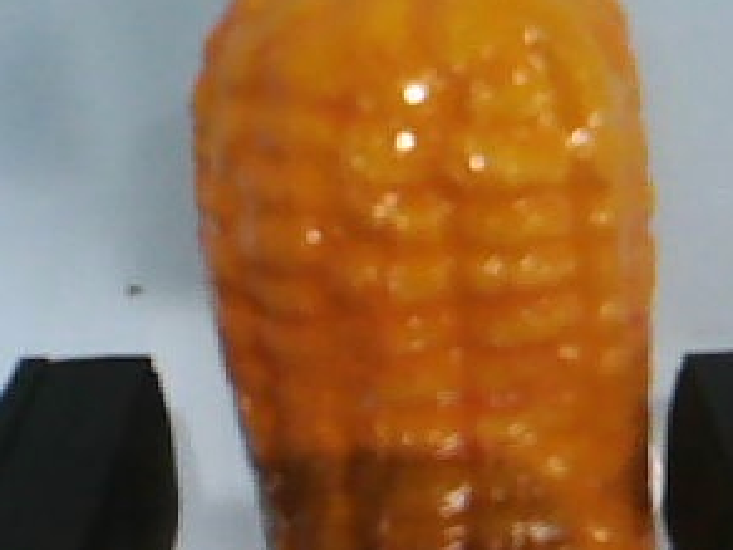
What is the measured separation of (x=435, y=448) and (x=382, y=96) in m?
0.030

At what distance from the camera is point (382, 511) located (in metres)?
0.109

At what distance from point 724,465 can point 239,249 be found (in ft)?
0.142

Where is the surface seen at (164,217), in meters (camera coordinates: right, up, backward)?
(-0.024, 0.007, -0.148)

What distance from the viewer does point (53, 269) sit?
0.152m

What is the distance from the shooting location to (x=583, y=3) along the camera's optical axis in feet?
0.342

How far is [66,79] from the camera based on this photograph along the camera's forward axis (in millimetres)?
144

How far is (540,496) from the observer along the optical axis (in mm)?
108

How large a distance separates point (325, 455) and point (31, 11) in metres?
0.067

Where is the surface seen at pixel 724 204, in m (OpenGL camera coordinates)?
(0.041, 0.008, -0.141)

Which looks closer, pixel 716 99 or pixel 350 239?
pixel 350 239

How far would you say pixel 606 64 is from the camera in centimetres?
10.3

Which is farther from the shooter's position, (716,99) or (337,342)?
(716,99)

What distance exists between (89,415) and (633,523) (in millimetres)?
49

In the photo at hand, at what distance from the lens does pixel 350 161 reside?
0.100 m

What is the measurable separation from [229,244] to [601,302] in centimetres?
3.3

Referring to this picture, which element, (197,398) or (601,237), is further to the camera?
(197,398)

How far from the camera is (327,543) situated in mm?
113

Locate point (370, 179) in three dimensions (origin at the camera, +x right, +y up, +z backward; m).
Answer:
(0.000, 0.008, -0.100)

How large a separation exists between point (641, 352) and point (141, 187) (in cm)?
6.5

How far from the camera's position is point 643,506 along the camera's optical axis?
0.116 meters
